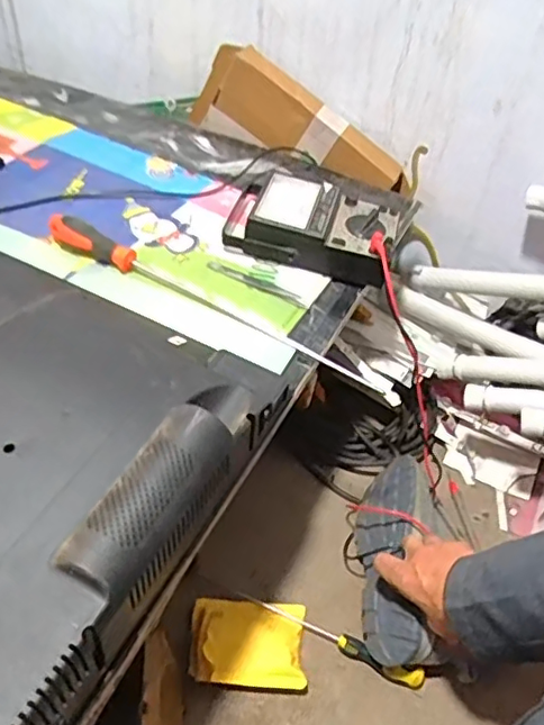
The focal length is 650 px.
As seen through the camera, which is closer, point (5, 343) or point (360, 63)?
point (5, 343)

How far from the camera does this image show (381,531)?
0.771m

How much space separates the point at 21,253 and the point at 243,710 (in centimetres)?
53.7

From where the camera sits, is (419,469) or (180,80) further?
(180,80)

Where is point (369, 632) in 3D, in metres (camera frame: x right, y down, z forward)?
(0.108, 0.299, 0.713)

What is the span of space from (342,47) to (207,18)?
0.624ft

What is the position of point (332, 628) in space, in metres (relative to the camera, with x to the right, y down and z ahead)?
(0.069, 0.308, 0.743)

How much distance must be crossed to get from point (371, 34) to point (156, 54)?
0.324m

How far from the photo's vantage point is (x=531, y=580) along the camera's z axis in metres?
0.493

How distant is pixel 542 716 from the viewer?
47.2cm

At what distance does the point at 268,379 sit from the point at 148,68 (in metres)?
0.638

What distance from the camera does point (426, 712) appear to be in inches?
27.30

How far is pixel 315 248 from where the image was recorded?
2.301 ft

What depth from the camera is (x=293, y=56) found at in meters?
0.870

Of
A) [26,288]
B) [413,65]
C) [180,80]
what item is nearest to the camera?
[26,288]

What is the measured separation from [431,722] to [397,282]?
1.816 feet

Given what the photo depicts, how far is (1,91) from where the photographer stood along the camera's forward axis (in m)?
0.935

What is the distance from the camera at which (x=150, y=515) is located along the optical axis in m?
0.414

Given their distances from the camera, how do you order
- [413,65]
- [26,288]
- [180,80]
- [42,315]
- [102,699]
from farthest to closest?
[180,80] > [413,65] > [26,288] > [42,315] > [102,699]

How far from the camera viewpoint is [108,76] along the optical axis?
101.8cm

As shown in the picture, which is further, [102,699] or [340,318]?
[340,318]

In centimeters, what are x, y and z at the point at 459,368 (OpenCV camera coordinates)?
(24.4, 0.8, 84.9)

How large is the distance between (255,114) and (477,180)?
309mm
